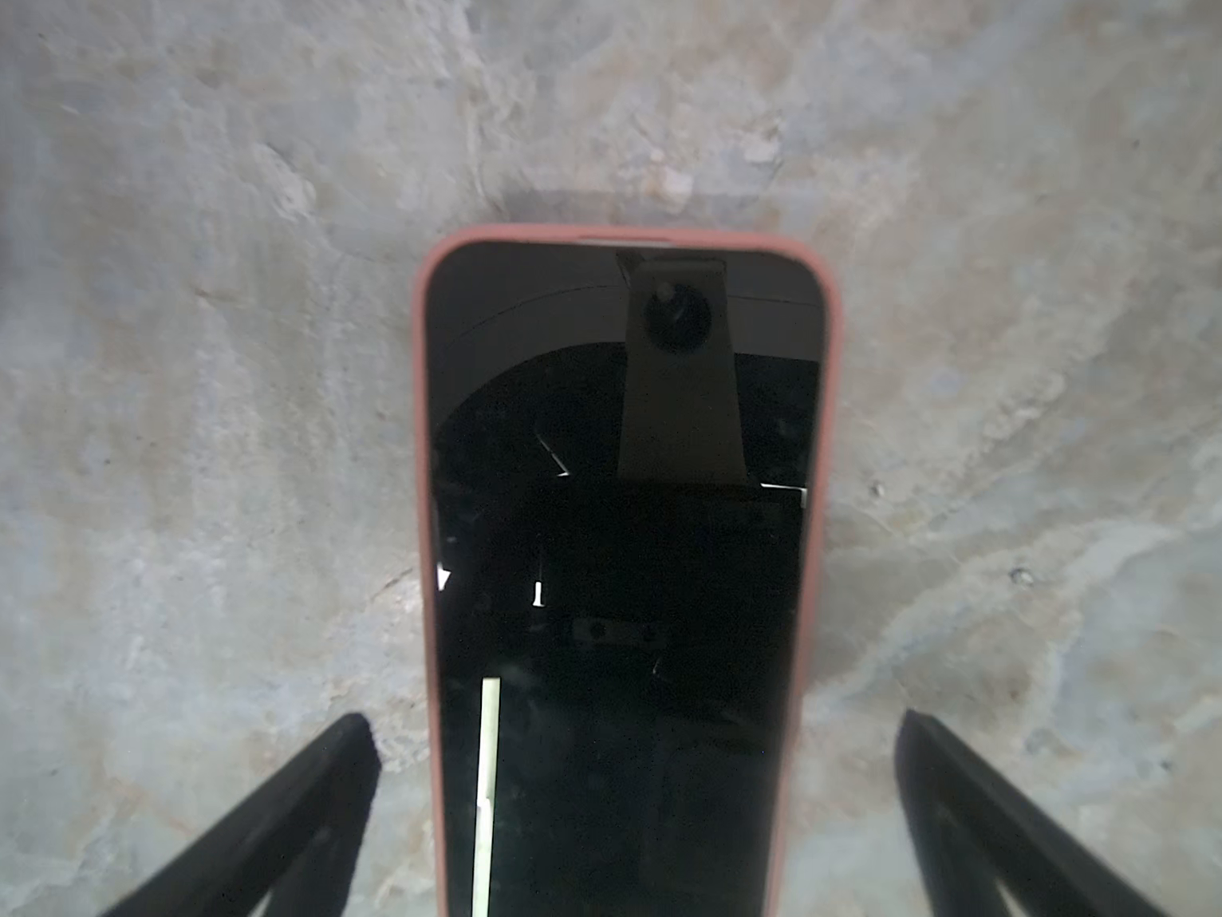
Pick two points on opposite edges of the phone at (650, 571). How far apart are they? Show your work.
Physical size ≈ 7.8 cm
Endpoints: (437, 571), (817, 571)
Size in the image = 817 - 437 = 380 px
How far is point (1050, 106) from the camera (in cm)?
9.1
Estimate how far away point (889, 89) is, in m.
0.092
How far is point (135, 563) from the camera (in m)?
0.119
